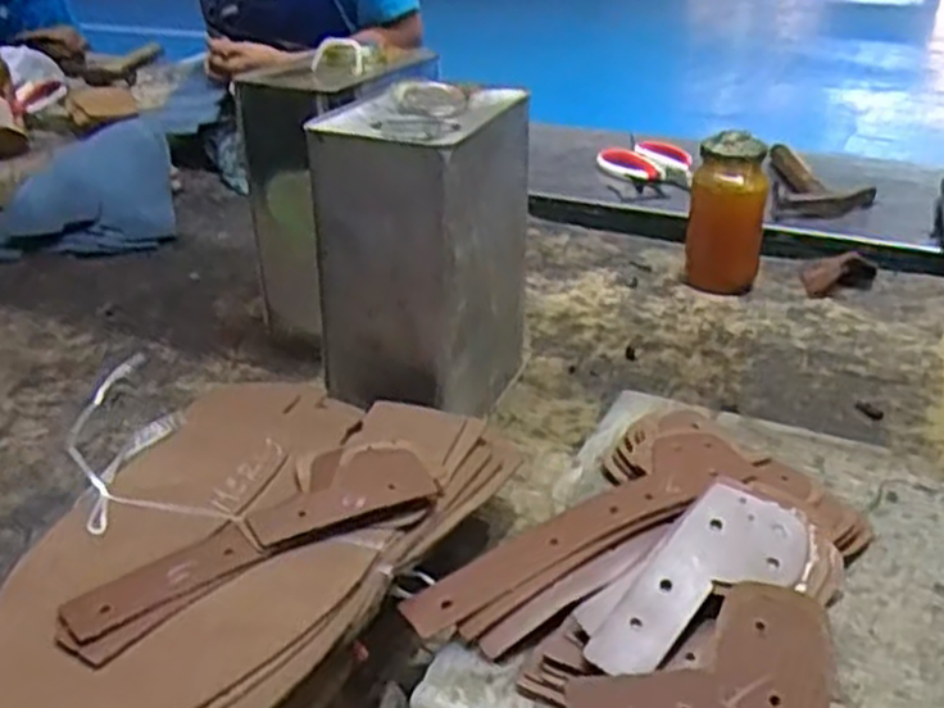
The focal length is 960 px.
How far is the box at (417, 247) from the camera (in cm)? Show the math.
Opposite edges: (417, 79), (417, 403)
Physical span ≈ 23.4 cm
Span in the image = 403 - 79 = 324 px
Distance = focal length · physical span / span in the image = 960 · 23.4 / 324 = 69.3 cm
